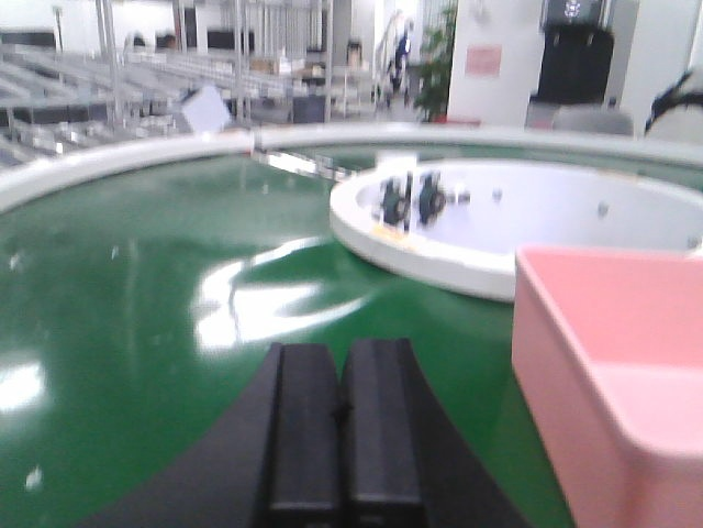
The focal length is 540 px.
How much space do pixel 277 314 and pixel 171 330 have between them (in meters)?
0.10

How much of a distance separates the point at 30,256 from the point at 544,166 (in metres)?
0.92

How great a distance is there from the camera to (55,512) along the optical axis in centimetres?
31.4

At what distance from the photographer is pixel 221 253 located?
2.313 ft

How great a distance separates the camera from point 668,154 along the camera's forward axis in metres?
1.45

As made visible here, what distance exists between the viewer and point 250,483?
7.7 centimetres

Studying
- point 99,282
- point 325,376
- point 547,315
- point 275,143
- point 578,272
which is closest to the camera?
point 325,376

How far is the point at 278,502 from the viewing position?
80 mm

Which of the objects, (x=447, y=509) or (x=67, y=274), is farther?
(x=67, y=274)

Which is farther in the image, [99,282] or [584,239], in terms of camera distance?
[584,239]

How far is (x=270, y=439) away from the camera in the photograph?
0.09 m

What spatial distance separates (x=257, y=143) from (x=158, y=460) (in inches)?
45.08

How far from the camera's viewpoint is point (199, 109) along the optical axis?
5.892ft

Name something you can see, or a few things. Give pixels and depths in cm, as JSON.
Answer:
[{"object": "pink bin", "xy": [616, 374], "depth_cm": 45.7}]

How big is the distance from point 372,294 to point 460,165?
593 millimetres

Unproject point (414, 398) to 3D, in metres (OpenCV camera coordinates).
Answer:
(0.014, 0.029, 0.100)

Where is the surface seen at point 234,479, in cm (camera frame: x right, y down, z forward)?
(-1.5, 3.4, 7.8)

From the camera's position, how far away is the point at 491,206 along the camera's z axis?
1133 millimetres
